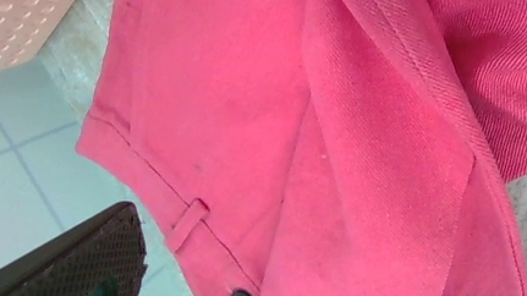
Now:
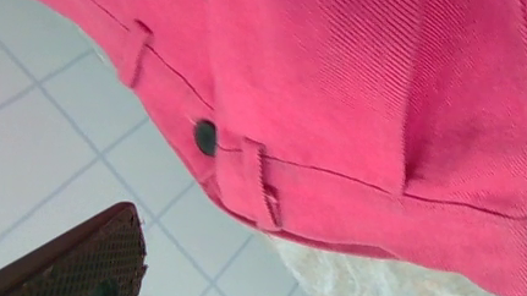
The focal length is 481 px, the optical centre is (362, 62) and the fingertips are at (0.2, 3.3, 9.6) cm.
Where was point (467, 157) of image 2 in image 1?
out of view
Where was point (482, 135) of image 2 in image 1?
out of view
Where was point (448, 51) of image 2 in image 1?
[465, 266]
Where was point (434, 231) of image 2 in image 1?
out of view
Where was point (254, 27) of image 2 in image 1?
[333, 236]
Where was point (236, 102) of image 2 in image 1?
[295, 285]
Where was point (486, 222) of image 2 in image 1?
out of view
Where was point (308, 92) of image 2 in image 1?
[368, 290]
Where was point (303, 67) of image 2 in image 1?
[371, 274]
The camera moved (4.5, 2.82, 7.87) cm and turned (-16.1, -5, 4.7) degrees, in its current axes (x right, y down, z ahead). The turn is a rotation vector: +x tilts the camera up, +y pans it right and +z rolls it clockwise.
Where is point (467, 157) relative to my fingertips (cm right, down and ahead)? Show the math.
Same point in image 1: out of view, so can't triangulate
Depth ≈ 16.4 cm
Right of the camera = (x - centre x) · depth / focal length = (467 - 362) · 16.4 / 481 = 3.6 cm
Down from the camera = (y - centre y) · depth / focal length = (157 - 62) · 16.4 / 481 = 3.2 cm
From the fingertips = (right, down, depth) - fingertips = (3.6, 3.2, 16.4) - (0.2, 3.3, 9.6) = (3.4, -0.1, 6.8) cm
If I closed now, would that point be between the fingertips? no
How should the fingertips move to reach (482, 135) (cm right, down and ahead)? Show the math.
Same point in image 1: out of view, so can't triangulate
Depth ≈ 15.8 cm
Right of the camera = (x - centre x) · depth / focal length = (482 - 362) · 15.8 / 481 = 3.9 cm
Down from the camera = (y - centre y) · depth / focal length = (135 - 62) · 15.8 / 481 = 2.4 cm
From the fingertips = (right, down, depth) - fingertips = (3.9, 2.4, 15.8) - (0.2, 3.3, 9.6) = (3.7, -0.9, 6.2) cm
If I closed now, would that point be between the fingertips? no
